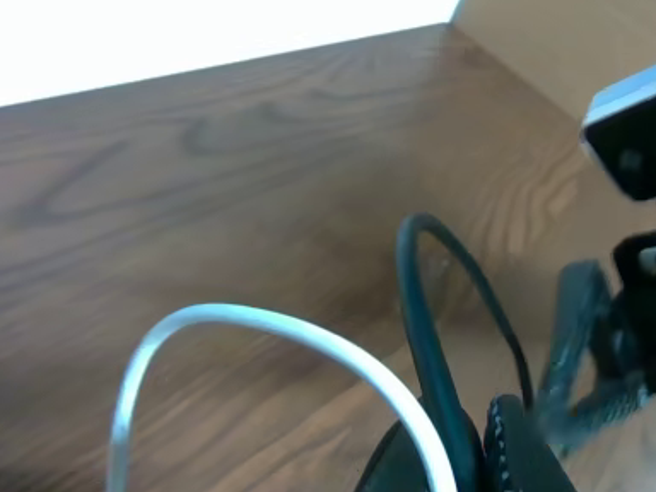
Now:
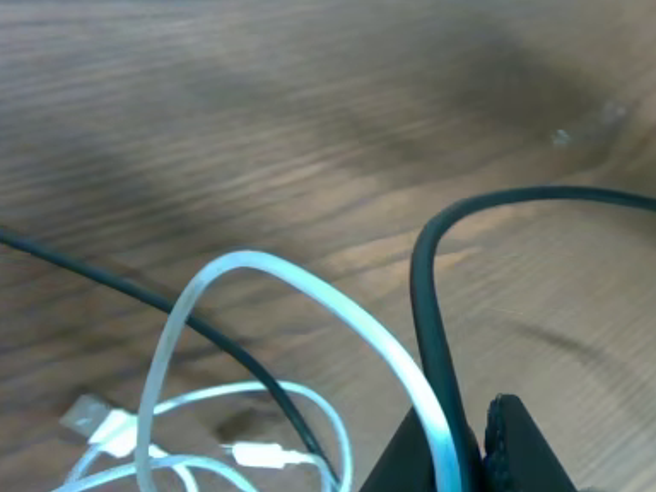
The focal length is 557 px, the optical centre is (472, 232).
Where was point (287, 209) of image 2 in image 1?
[163, 454]
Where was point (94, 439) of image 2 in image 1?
out of view
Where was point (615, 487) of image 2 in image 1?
out of view
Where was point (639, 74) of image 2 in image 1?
[450, 228]
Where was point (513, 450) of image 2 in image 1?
on the gripper
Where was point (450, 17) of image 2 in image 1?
[277, 228]
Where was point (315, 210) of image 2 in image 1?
[191, 447]
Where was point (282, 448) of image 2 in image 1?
out of view
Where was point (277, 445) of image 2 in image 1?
out of view
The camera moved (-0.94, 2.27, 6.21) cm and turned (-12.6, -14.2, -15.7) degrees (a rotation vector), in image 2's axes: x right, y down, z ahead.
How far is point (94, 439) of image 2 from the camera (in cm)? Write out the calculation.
In image 1: out of view, so can't triangulate
Depth ≈ 21.3 cm
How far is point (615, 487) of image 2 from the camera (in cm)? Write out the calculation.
In image 1: out of view, so can't triangulate
Depth ≈ 30.0 cm
